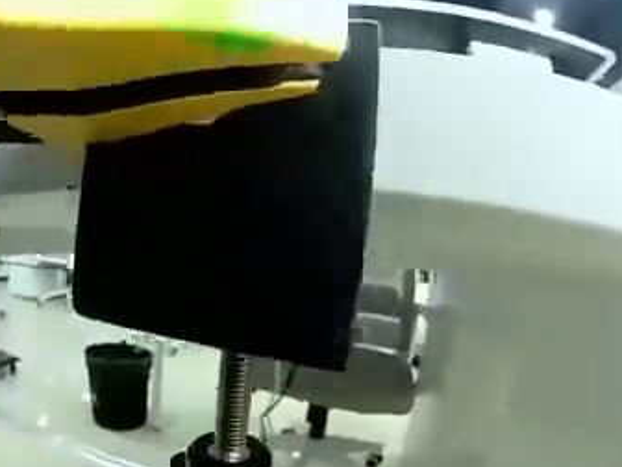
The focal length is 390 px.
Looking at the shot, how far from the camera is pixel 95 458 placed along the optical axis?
893mm

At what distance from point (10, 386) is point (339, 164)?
5.838 feet

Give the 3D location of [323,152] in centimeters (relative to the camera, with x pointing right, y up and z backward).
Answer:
(0.2, 1.1, -5.3)

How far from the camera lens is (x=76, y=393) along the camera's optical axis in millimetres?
1281

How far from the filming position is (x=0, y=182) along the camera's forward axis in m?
0.067

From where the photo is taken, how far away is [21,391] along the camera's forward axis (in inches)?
45.67

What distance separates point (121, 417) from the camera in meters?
1.121

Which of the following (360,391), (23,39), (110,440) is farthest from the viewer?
(110,440)

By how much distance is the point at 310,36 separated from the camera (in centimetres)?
4.2

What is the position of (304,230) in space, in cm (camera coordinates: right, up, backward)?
(-0.1, 0.0, -5.2)

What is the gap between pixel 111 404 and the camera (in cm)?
111.1

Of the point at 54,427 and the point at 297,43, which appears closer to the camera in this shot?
the point at 297,43

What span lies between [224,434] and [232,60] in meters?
0.075

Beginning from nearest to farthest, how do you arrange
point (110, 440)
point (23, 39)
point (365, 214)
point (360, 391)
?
point (23, 39) < point (365, 214) < point (360, 391) < point (110, 440)

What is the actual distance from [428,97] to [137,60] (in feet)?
0.130

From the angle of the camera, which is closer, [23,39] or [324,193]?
[23,39]

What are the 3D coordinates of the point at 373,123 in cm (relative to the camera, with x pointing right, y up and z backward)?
(0.9, 1.5, -5.2)

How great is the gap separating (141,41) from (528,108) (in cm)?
5.3

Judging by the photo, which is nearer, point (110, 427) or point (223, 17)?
point (223, 17)

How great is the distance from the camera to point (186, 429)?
1.208 m

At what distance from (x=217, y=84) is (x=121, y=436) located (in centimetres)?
136.9

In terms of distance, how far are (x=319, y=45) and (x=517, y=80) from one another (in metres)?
0.033

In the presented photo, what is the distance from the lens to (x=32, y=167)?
0.215 feet
